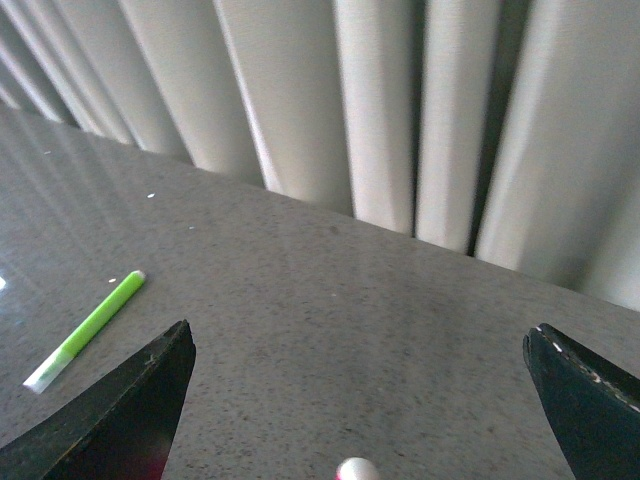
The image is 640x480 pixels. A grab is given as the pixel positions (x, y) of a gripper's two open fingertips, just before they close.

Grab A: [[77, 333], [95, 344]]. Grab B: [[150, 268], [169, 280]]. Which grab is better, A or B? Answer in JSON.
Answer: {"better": "A", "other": "misses"}

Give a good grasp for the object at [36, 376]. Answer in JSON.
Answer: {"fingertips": [[95, 298], [110, 348]]}

